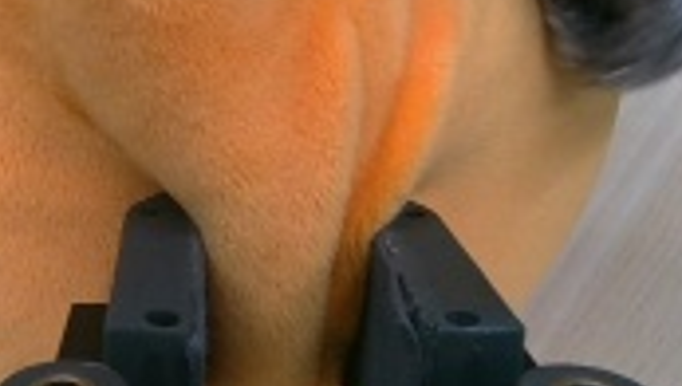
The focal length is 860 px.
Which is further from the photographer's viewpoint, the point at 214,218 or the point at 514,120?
the point at 514,120

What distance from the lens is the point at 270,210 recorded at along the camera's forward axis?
0.289 feet

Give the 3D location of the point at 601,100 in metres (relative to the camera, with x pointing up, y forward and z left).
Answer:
(0.013, 0.131, -0.036)

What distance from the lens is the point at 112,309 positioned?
76 millimetres

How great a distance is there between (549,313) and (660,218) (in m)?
0.04

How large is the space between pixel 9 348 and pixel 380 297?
52 mm

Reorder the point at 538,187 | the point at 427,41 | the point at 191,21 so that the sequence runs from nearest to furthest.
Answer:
the point at 191,21 → the point at 427,41 → the point at 538,187

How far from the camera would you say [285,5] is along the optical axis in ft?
0.30

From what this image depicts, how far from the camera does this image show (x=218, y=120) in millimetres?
85

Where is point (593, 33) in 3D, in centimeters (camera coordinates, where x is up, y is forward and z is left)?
(2.0, 11.2, -3.0)

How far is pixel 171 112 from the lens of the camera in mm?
85

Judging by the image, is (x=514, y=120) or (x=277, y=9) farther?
(x=514, y=120)

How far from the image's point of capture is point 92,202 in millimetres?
98

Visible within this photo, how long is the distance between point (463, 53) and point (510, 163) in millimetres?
21

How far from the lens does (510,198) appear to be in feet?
0.41

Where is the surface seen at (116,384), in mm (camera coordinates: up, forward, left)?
(-16, 69, 19)

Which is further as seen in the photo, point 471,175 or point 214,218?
point 471,175

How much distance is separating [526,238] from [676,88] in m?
0.13

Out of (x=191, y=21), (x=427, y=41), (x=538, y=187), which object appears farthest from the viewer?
(x=538, y=187)

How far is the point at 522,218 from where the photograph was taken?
130 mm

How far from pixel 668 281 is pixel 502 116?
109mm

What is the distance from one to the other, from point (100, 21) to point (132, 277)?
0.03 meters

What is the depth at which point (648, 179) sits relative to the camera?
22.2cm
